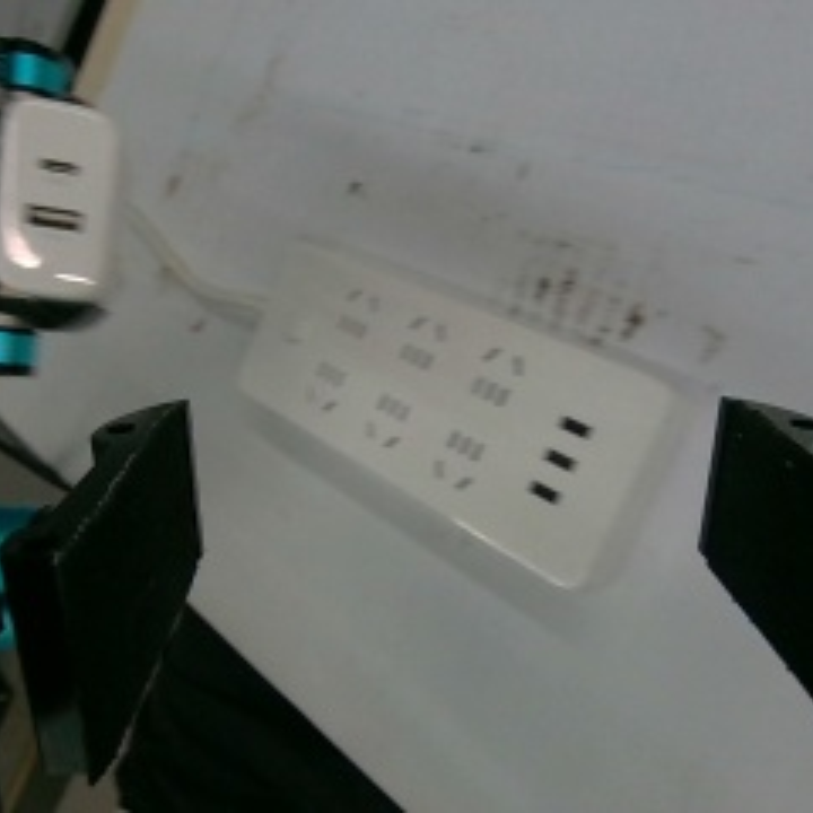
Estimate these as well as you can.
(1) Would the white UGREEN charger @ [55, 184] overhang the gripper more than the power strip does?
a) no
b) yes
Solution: a
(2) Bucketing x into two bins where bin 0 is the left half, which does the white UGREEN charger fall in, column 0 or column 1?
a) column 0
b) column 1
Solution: a
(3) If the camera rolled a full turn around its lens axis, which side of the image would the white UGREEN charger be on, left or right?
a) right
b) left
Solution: b
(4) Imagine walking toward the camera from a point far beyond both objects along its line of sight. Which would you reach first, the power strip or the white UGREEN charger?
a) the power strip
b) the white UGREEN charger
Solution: a
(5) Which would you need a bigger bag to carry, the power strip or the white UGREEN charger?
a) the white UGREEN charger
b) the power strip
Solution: b
